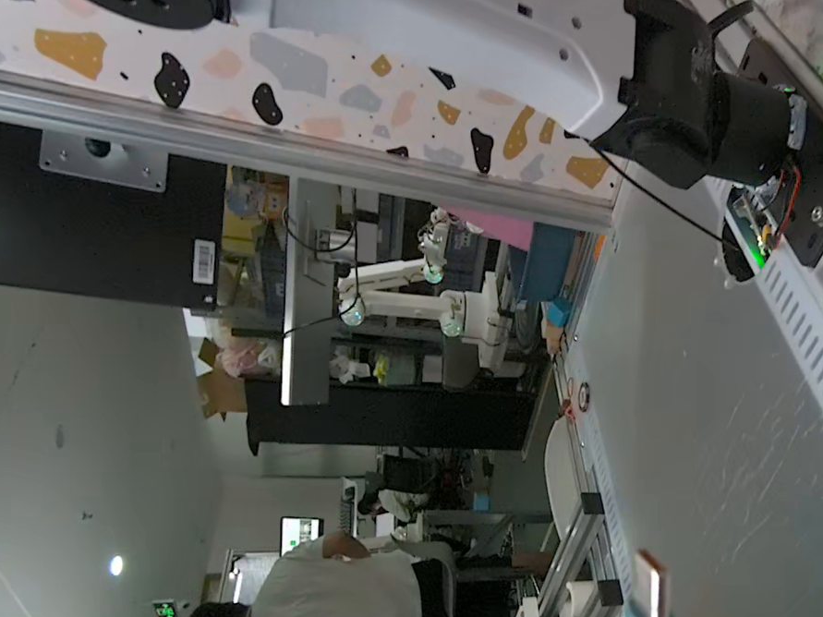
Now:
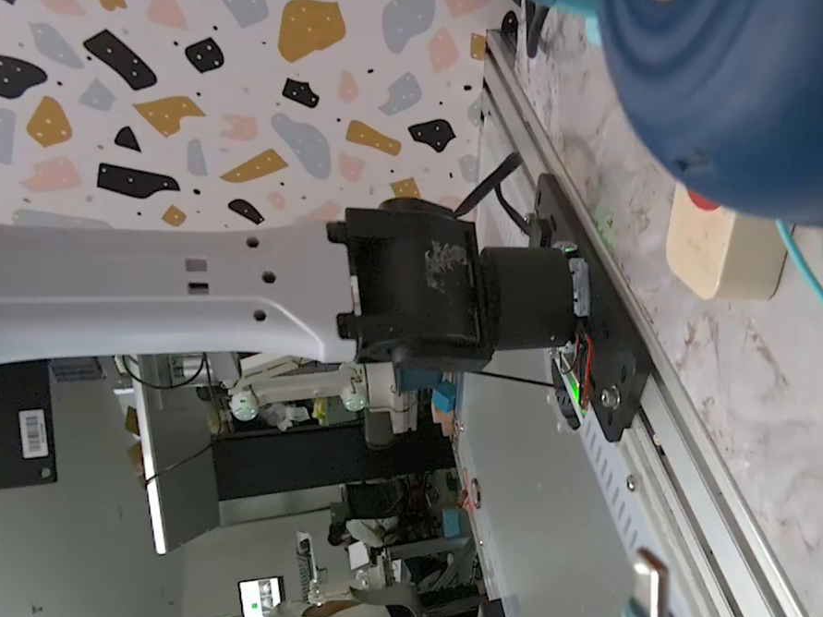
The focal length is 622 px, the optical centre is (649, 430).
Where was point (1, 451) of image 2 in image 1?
[173, 271]
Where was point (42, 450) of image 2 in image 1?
[208, 278]
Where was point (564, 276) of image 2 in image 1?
[784, 109]
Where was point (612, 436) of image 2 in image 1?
[810, 260]
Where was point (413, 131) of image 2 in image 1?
hidden
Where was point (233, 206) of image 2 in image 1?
[431, 67]
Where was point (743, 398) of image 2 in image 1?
out of view
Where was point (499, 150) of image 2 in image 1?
hidden
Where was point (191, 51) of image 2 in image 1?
out of view
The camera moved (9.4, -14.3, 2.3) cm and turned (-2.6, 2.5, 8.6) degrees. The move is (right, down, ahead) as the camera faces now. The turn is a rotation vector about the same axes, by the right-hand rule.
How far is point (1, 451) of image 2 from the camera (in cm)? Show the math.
Same point in image 1: (173, 271)
Lens distortion: small, but non-square pixels can throw off triangulation
Depth by eye: about 69.3 cm
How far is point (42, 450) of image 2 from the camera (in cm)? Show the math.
Same point in image 1: (208, 278)
Lens distortion: small, but non-square pixels can throw off triangulation
Depth by eye: about 71.1 cm
